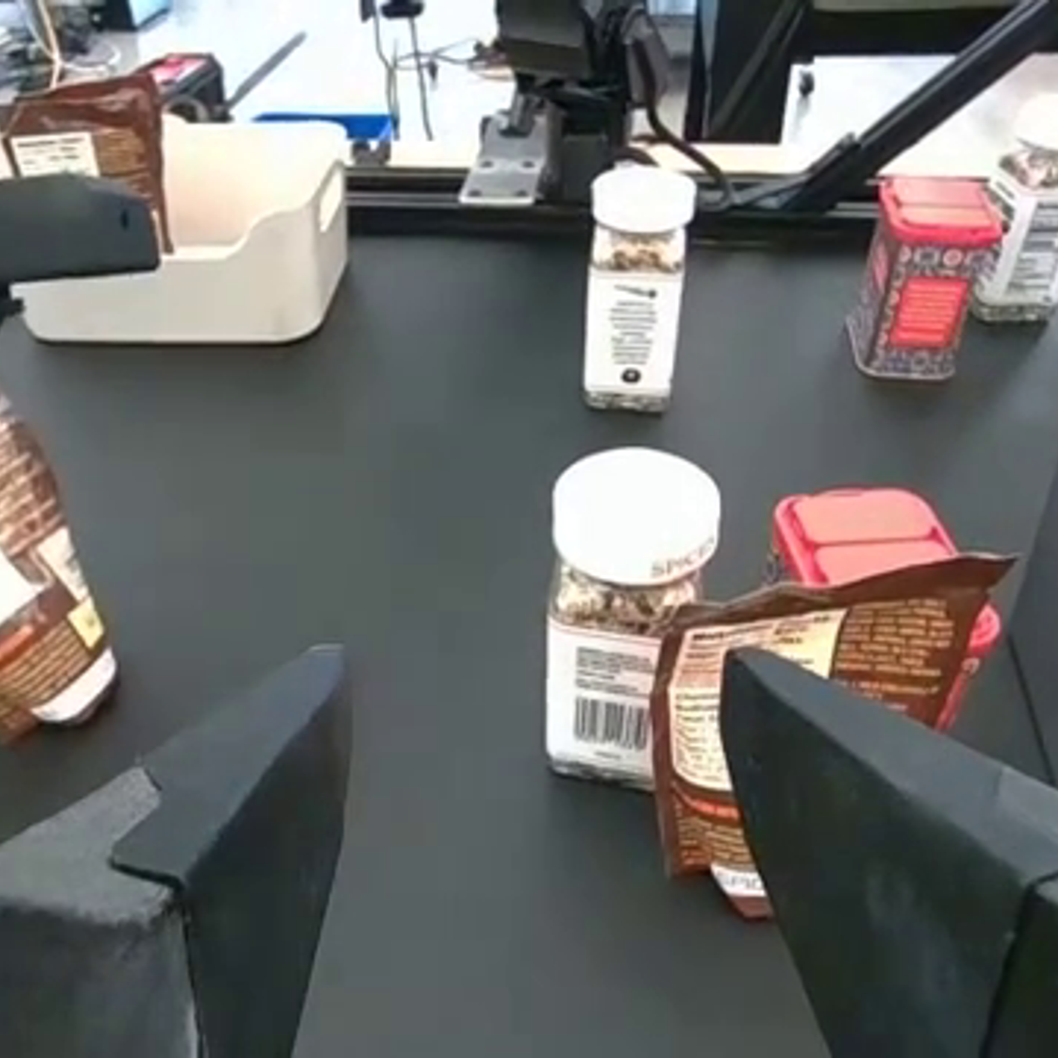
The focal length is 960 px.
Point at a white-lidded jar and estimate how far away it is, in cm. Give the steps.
Location: (645, 195)
Edge pixels: (633, 410), (645, 166)
Apparent size = √((645 − 633)² + (410 − 166)²) = 244 px
Actual size ≈ 11.2 cm
Depth = focal length × actual size / apparent size = 960 × 11.2 / 244 = 44.1 cm
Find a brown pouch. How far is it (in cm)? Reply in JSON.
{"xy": [80, 127], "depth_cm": 50.9}
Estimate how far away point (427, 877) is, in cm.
29.3
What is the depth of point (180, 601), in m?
0.391
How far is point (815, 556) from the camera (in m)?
0.275
